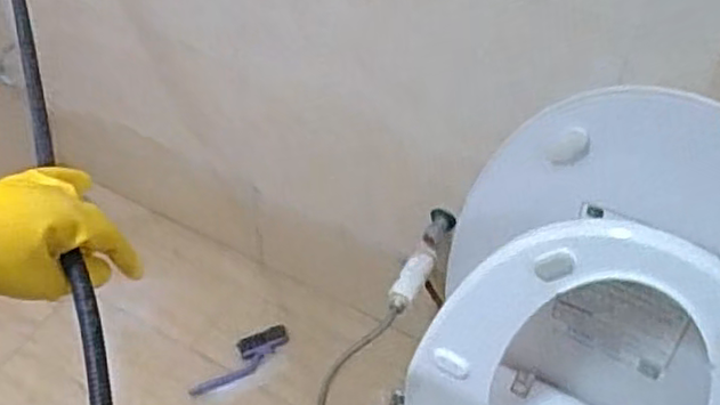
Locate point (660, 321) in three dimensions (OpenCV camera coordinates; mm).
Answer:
(319, 126, 788)

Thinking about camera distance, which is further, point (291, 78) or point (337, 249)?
point (337, 249)

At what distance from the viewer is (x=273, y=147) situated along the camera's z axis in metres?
1.532

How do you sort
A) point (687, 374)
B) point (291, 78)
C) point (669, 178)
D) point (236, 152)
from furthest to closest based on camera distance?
point (236, 152)
point (291, 78)
point (687, 374)
point (669, 178)

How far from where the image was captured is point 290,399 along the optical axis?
147.3 cm

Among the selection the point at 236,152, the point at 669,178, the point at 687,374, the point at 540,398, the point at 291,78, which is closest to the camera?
the point at 669,178

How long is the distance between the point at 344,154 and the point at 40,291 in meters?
0.984

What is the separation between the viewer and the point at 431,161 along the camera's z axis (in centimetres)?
128.1

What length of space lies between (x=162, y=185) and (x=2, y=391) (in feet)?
1.758

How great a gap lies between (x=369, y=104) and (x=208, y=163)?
46.3 centimetres

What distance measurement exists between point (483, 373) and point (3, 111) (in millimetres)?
1258

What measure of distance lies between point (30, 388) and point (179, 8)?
2.696 feet

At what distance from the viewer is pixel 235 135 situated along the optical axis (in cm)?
154.5

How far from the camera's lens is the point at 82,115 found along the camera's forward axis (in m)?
1.614

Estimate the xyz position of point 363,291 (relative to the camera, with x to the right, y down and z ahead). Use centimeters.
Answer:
(0.7, 18.8, 157.1)

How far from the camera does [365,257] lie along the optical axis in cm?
154.3

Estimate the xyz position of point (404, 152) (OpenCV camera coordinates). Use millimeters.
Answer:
(79, -90, 1329)

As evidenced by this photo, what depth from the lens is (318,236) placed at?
1.598m

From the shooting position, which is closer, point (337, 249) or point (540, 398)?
point (540, 398)

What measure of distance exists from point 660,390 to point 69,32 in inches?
48.04

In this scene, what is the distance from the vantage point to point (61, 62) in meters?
1.514

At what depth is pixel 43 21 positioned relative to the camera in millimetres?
1431
